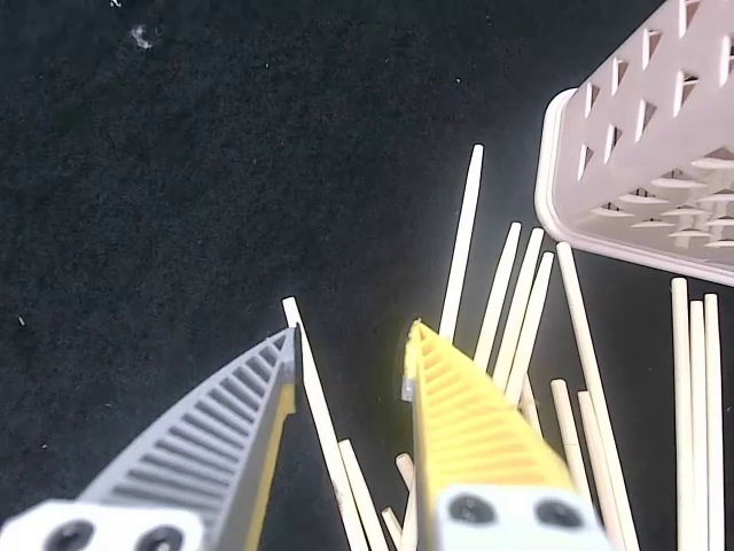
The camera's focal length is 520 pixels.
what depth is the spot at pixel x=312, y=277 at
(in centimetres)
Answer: about 20.3 centimetres
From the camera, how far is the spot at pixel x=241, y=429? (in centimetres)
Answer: about 9.2 centimetres
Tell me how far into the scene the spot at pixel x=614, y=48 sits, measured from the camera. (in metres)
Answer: about 0.246 metres
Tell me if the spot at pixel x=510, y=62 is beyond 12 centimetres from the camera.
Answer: yes
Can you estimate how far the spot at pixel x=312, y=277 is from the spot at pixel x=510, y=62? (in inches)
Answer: about 5.3 inches
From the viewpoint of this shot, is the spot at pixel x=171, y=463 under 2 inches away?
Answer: no
